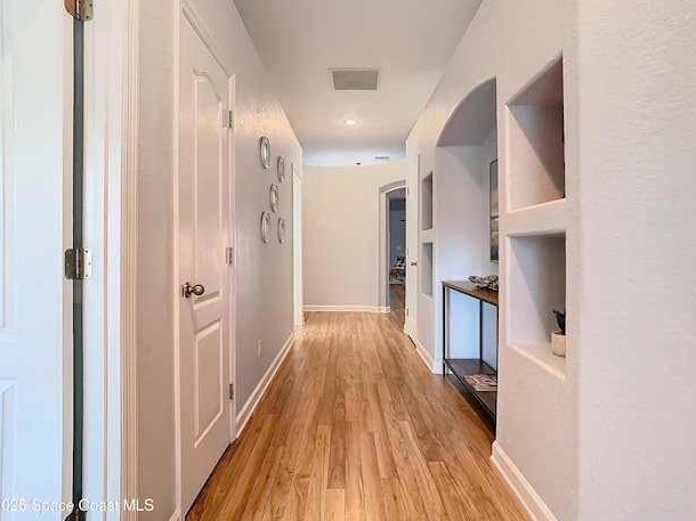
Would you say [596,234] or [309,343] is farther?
[309,343]

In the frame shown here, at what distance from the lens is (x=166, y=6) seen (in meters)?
1.34

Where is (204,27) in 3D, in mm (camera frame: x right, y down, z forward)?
(-670, -1088, 1696)

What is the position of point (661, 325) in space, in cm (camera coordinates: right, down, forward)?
(95, 20, 112)

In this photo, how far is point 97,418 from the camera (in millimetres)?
1063

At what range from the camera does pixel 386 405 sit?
8.64 feet

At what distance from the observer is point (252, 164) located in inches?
100

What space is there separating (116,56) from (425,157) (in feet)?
10.4

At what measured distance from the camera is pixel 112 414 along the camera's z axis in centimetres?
107

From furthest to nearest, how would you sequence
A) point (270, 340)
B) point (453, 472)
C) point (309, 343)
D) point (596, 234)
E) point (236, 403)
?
1. point (309, 343)
2. point (270, 340)
3. point (236, 403)
4. point (453, 472)
5. point (596, 234)

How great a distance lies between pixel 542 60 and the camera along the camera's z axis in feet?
4.86

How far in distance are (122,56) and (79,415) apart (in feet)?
3.50

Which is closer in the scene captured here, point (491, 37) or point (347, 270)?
point (491, 37)

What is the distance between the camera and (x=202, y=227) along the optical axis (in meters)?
1.70

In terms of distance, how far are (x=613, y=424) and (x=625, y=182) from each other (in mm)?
769

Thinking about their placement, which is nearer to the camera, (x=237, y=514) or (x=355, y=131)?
(x=237, y=514)

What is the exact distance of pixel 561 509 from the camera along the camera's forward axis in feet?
4.34

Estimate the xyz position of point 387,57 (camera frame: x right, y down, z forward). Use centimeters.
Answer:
(34, -176, 316)

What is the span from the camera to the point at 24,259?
1.03m

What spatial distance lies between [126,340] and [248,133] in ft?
5.57

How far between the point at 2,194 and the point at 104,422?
0.72 m

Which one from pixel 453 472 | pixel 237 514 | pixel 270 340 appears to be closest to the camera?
pixel 237 514

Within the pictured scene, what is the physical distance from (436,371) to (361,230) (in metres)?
3.71
